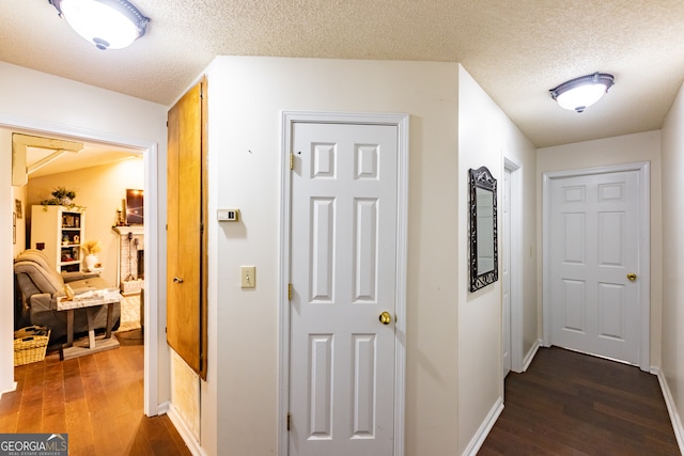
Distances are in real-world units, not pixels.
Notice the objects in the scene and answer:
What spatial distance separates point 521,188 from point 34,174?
771 cm

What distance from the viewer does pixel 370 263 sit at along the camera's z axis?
5.20 ft

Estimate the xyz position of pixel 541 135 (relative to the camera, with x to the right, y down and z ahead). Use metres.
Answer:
(2.07, -0.96, 2.90)

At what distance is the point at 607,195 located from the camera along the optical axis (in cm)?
303

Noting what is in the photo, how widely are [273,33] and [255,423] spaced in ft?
6.82

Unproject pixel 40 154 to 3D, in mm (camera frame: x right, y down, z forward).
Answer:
(-4128, -1008, 3820)

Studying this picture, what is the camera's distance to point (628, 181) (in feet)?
9.52

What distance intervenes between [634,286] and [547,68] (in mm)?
2656

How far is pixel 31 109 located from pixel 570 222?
4.85 meters

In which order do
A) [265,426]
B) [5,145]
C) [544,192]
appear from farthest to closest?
[544,192]
[5,145]
[265,426]

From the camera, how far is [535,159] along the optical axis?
3354 millimetres

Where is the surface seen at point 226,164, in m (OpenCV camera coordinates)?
(-0.65, -0.35, 1.56)

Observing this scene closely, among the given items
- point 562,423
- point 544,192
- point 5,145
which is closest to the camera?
point 562,423

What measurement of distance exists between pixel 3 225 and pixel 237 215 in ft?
8.10

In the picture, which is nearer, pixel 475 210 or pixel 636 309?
pixel 475 210

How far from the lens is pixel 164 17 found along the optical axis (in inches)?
50.7

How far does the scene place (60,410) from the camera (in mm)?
2186

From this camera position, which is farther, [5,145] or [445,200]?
[5,145]

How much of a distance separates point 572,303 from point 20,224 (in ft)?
25.1

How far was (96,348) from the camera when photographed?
3268 mm

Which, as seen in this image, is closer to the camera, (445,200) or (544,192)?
(445,200)

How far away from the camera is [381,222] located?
5.18 ft

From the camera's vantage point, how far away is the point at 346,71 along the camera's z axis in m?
1.58
